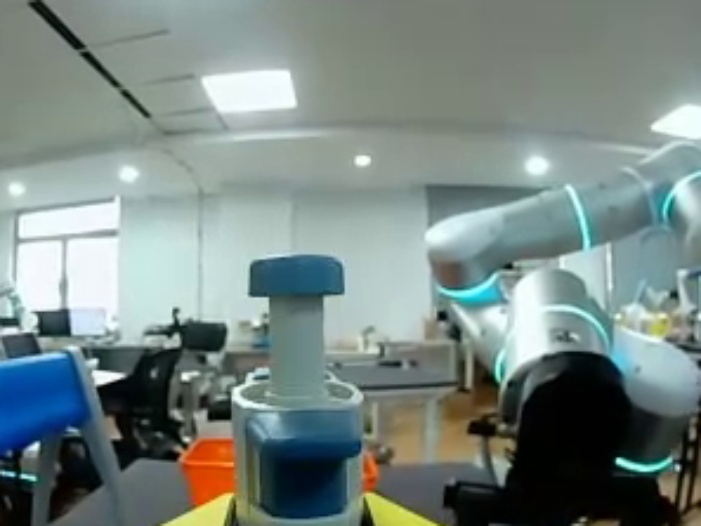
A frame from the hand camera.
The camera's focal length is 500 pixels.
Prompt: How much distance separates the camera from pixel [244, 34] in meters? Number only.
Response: 2.67

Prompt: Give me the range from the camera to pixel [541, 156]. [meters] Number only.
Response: 4.78

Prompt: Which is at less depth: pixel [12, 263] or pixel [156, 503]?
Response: pixel [156, 503]

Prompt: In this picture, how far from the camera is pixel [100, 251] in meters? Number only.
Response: 5.26

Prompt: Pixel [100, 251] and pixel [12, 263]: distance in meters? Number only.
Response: 1.25

